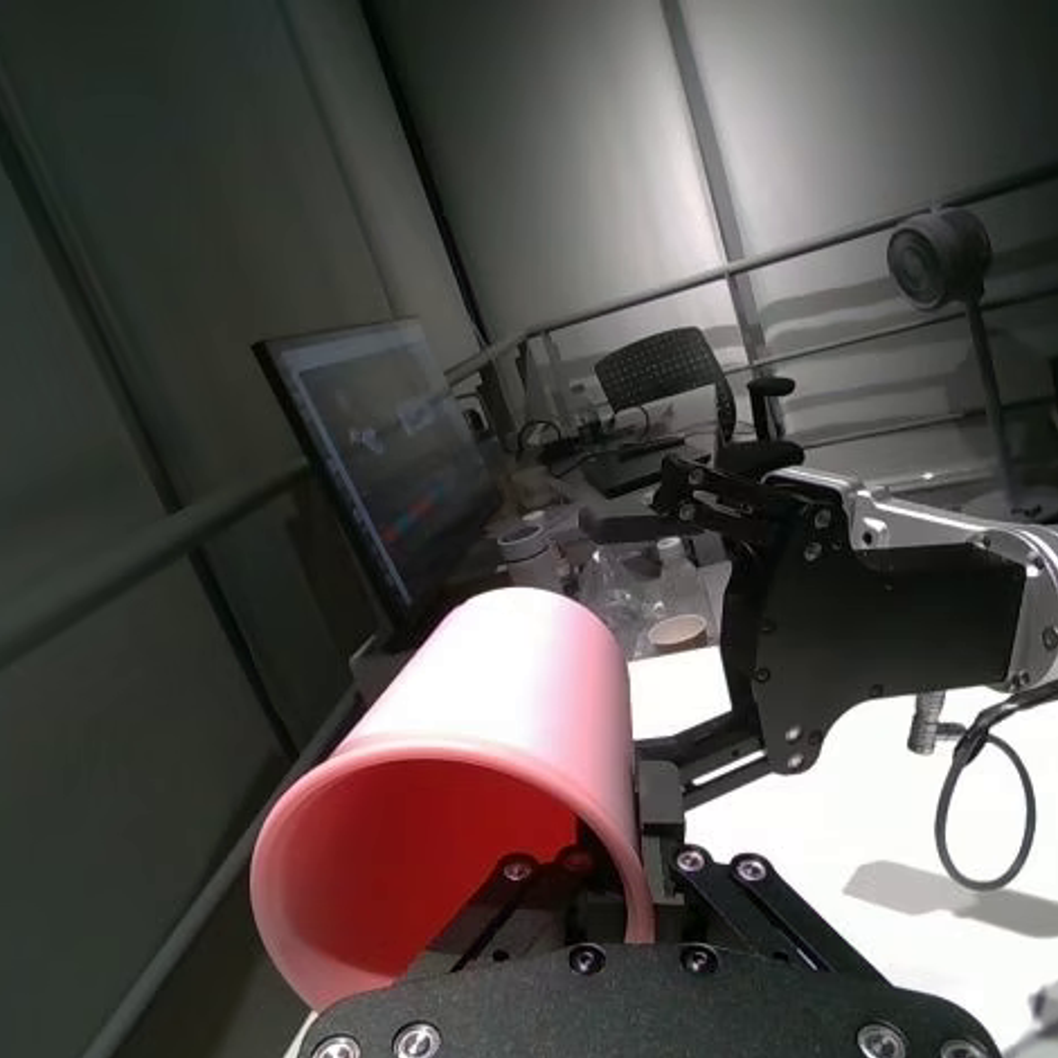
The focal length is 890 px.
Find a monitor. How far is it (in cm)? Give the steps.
Position in the image: (365, 395)
Edge pixels: (333, 332), (452, 567)
Span in the image = √((452 − 333)² + (567 − 332)²) = 263 px
Real span ≈ 36.0 cm
Distance from the camera = focal length × real span ÷ span in the image = 890 × 36.0 ÷ 263 = 121.8 cm
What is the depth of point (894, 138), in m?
3.16
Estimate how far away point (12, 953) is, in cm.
89.8
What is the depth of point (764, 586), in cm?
26.9
